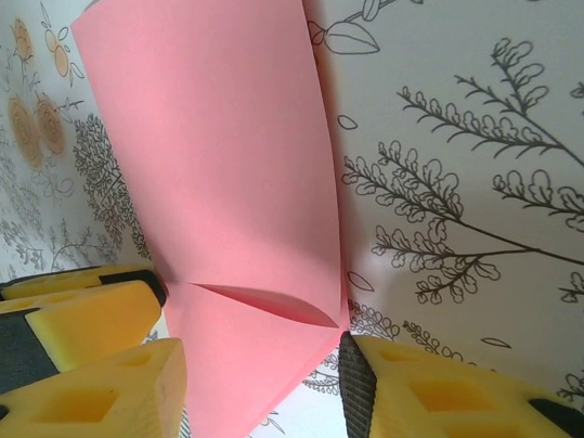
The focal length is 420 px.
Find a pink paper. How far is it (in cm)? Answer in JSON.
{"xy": [197, 52], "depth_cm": 11.0}
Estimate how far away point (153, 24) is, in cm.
11.9
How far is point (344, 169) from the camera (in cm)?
9.1
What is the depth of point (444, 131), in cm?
7.4
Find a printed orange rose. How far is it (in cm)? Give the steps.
Position in the image: (24, 128)
Opposite edges: (14, 97), (37, 167)
Size in the image = sqrt((37 - 14)^2 + (167 - 97)^2) = 74 px
Actual size ≈ 3.9 cm
Distance = focal length * actual size / size in the image = 420 * 3.9 / 74 = 22.1 cm
